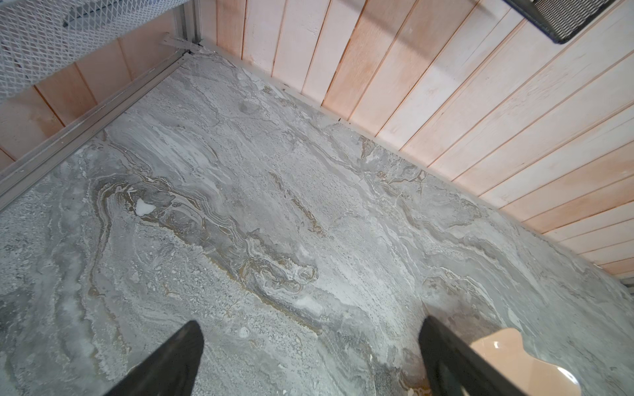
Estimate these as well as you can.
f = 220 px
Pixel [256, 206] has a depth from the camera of 311 mm.
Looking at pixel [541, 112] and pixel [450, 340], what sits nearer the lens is pixel [450, 340].
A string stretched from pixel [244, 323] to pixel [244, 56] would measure 460 mm.
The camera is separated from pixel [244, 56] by 454 mm.
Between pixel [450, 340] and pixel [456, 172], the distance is 526 mm.
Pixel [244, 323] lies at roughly 247 mm from the camera.
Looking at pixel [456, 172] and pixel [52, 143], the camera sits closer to pixel [52, 143].
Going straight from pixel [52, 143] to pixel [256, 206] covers 282 mm.
